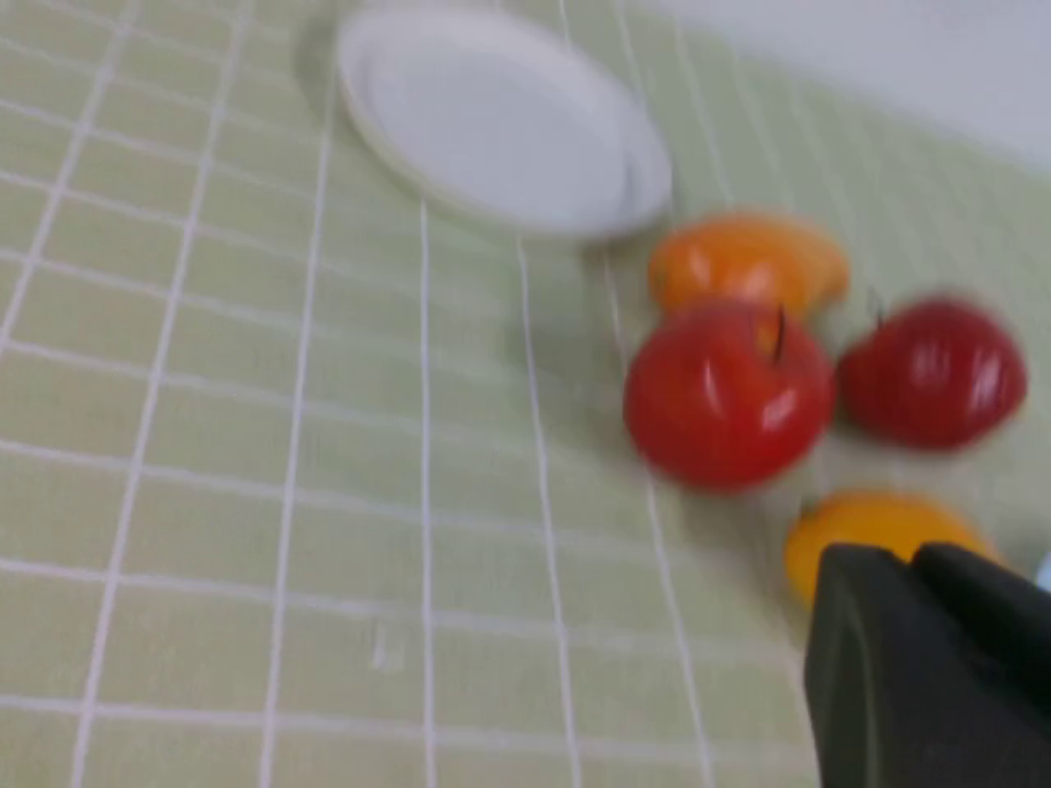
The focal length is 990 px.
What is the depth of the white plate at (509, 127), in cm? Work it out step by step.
Actual span ≈ 18.4 cm
Edges: (338, 56), (671, 183)
Span in the image = √((671 − 338)² + (183 − 56)²) = 356 px
Depth = focal length × actual span / span in the image = 990 × 18.4 / 356 = 51.2 cm
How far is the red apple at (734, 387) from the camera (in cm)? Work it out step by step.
Actual span ≈ 7.8 cm
Edges: (657, 465), (797, 324)
Span in the image = √((797 − 657)² + (465 − 324)²) = 199 px
Depth = focal length × actual span / span in the image = 990 × 7.8 / 199 = 38.8 cm
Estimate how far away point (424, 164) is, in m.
0.443
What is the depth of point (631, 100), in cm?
60.9
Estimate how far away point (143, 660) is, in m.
0.278
